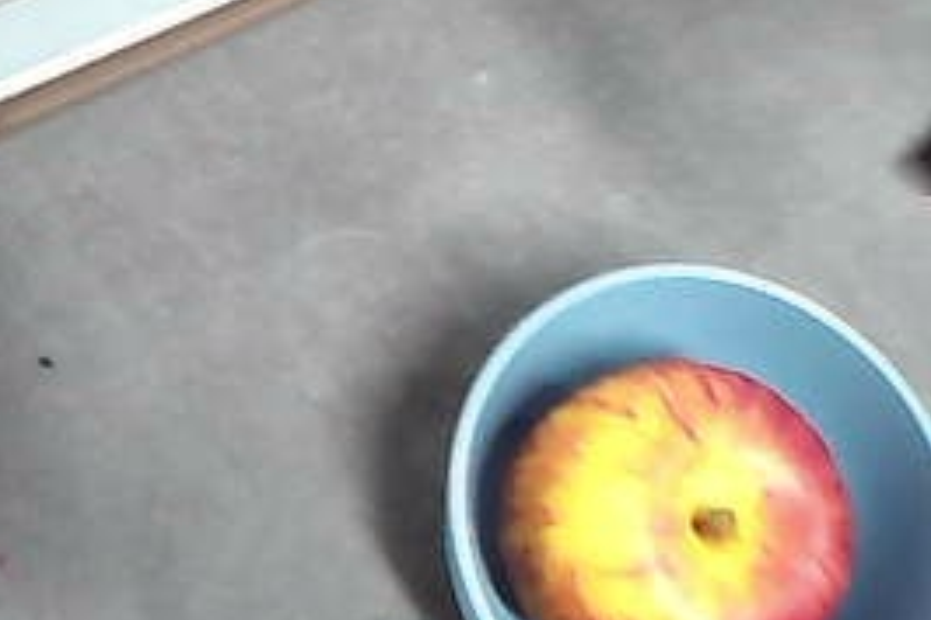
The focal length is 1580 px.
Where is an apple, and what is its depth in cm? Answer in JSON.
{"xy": [673, 506], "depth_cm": 33.8}
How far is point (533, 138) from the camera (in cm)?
43.8
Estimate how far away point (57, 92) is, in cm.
40.5
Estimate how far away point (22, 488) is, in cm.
37.1
